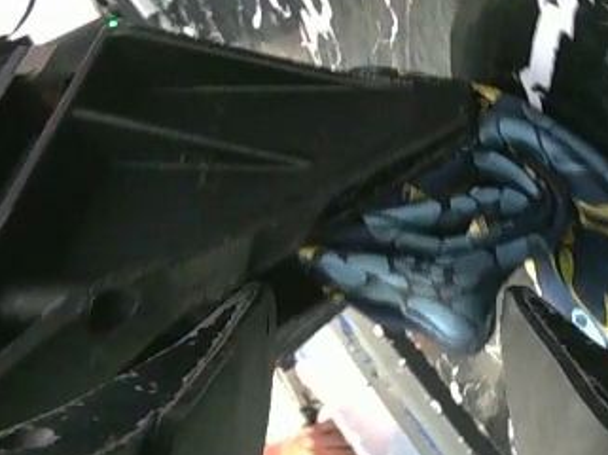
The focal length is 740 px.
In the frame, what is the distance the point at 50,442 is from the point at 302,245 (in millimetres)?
78

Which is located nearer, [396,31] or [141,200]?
[141,200]

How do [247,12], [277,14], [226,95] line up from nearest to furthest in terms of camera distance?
[226,95]
[277,14]
[247,12]

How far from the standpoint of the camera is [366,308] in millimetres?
157

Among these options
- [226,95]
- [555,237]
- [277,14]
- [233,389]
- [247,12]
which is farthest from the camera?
[247,12]

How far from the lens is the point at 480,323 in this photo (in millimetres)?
145

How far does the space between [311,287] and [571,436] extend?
0.087 meters

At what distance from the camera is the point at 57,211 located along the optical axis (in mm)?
148

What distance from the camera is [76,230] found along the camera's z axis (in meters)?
0.151

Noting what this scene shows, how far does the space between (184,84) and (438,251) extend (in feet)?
0.219

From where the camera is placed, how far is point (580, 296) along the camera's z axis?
13.9 cm

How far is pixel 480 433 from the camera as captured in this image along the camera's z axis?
0.322m

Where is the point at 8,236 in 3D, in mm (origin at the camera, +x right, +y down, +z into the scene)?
(-51, 1, 137)

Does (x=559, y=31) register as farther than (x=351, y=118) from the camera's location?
No

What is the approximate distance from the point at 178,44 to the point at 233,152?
2.9 cm

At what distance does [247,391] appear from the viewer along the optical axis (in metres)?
0.114

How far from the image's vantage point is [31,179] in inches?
5.55

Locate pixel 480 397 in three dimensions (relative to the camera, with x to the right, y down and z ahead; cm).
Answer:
(7.0, 6.7, 29.1)

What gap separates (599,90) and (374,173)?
0.046m

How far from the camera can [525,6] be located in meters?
0.127

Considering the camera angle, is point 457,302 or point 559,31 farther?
point 457,302

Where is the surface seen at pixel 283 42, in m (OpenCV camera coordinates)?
(-0.007, -0.067, 0.271)

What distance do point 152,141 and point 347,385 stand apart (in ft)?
1.557
